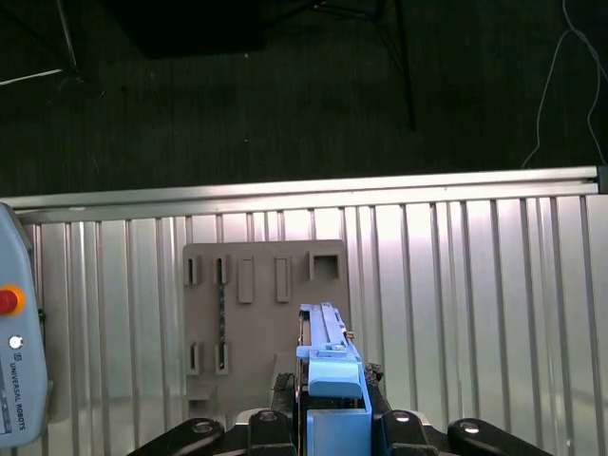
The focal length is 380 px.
For the log: distance between the surface at [112, 377] and the surface at [297, 109] in centimeters? Tell me briefly. Answer: Taking depth into account, the surface at [112, 377] and the surface at [297, 109] are 106.8 centimetres apart.
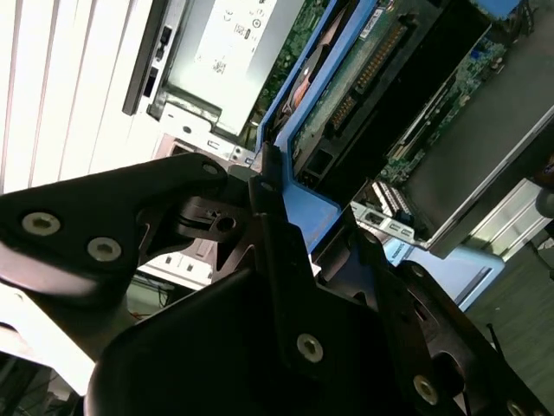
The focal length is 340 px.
For the log: distance between the surface at [199, 202] and the surface at [487, 37] in centimeters? Tell me briefly. Answer: Taking depth into account, the surface at [199, 202] and the surface at [487, 37] are 44.5 centimetres apart.
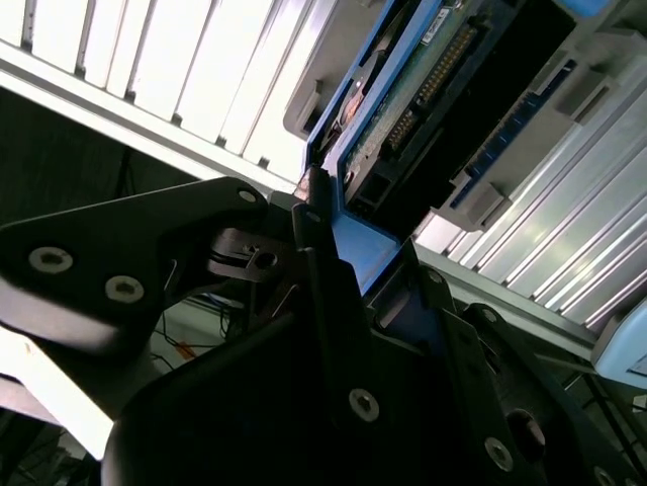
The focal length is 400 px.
For the log: distance between the surface at [109, 404] and the surface at [50, 207] in centimeters? Tell me briefly. Answer: Taking depth into account, the surface at [109, 404] and the surface at [50, 207] are 153.2 centimetres apart.
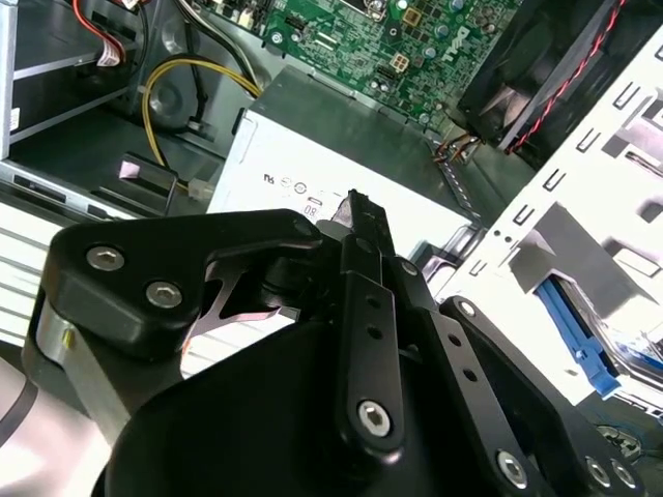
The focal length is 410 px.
For the log: distance between the surface at [347, 400] and the surface at [493, 240] in centimeters? Tell me briefly. Answer: Taking depth into account, the surface at [347, 400] and the surface at [493, 240] are 17.7 centimetres apart.
